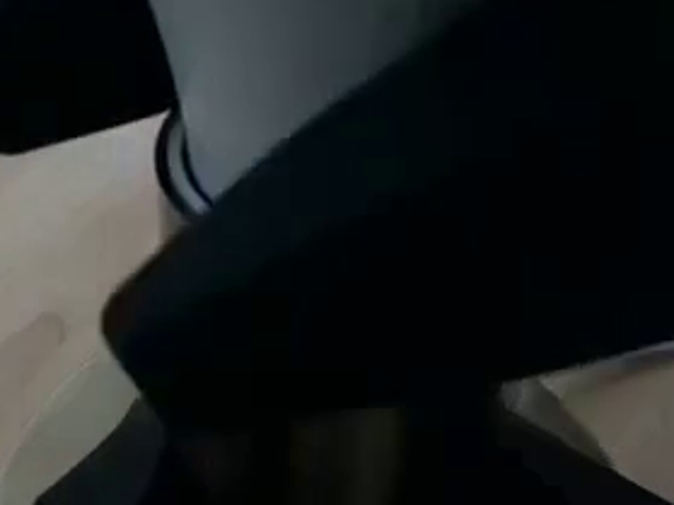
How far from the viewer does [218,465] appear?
3.19 inches

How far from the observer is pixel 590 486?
3.20 inches

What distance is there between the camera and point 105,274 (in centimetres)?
17.4

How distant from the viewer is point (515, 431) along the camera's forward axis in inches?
3.83

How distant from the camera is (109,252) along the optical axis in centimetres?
18.0

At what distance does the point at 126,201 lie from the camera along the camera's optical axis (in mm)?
197

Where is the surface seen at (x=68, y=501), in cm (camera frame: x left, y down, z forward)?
(2.7, 2.5, 7.4)

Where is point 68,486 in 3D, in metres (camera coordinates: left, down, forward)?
(0.028, 0.024, 0.077)

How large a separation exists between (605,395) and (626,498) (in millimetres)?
81

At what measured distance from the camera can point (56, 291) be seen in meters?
0.168

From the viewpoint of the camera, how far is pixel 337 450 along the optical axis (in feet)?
0.247

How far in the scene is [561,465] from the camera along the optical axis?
0.087m

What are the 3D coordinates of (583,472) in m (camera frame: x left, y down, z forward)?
(-0.026, 0.024, 0.086)
